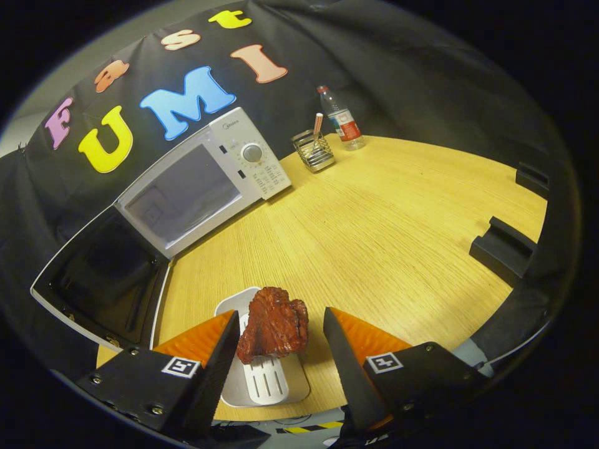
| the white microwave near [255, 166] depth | 16 in |
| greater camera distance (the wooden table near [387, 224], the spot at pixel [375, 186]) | the spot at pixel [375, 186] |
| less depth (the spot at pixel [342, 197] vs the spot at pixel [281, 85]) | the spot at pixel [342, 197] |
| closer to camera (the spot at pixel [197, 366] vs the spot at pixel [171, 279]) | the spot at pixel [197, 366] |
